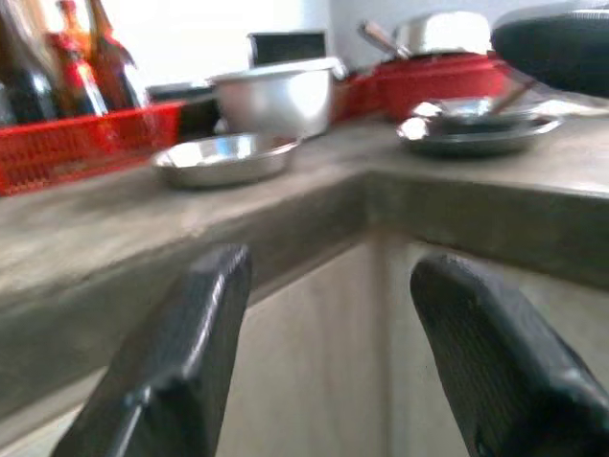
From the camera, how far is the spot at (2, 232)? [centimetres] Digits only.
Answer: 37.5
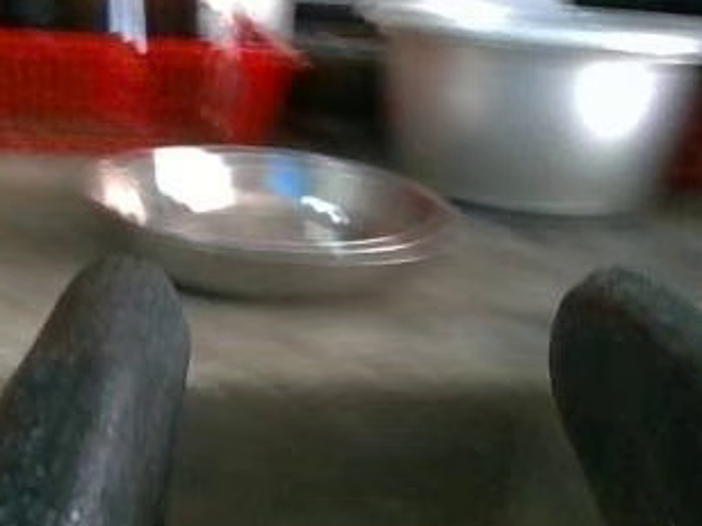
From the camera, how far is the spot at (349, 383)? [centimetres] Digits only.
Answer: 35.5
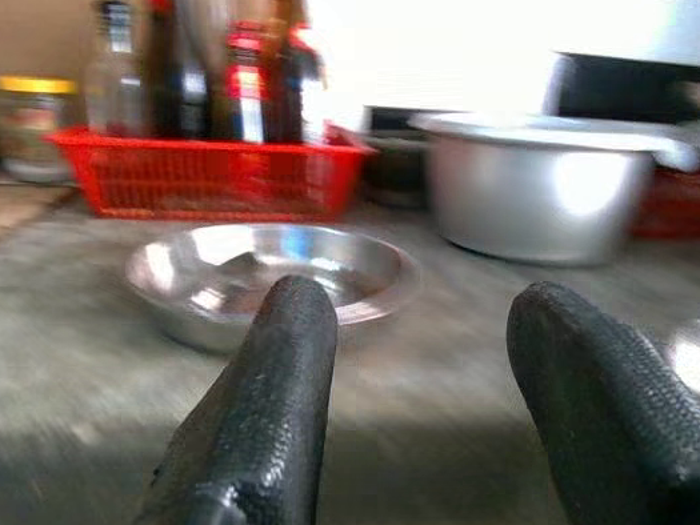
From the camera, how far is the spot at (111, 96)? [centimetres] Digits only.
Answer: 56.8
